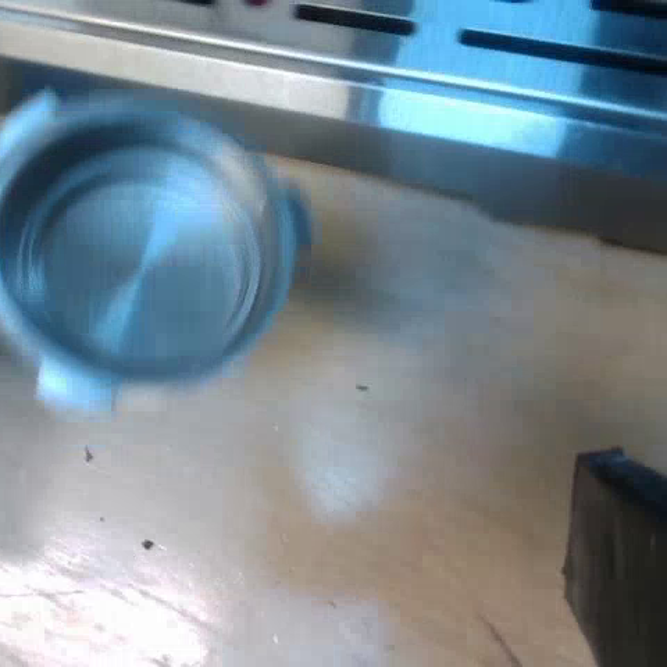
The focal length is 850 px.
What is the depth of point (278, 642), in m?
0.289
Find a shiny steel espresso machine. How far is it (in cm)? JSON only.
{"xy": [361, 104], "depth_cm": 24.9}
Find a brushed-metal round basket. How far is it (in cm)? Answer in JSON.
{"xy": [132, 250], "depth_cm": 18.0}
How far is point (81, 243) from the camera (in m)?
0.181
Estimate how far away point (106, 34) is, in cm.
26.6
